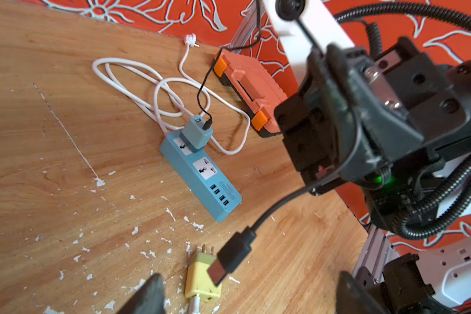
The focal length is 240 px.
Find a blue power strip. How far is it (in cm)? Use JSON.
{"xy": [210, 185], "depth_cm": 38.0}
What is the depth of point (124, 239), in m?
0.29
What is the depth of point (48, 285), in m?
0.23
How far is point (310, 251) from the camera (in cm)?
46.9
